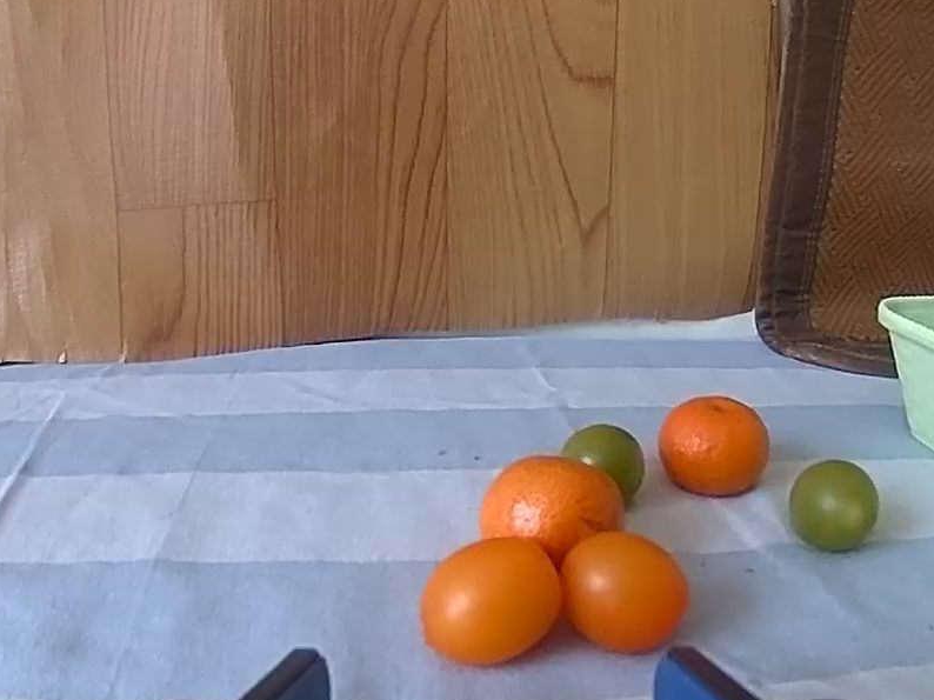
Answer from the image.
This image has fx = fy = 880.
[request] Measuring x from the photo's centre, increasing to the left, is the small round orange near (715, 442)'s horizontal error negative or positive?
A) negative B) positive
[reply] A
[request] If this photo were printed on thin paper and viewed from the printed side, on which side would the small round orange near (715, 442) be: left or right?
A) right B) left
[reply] A
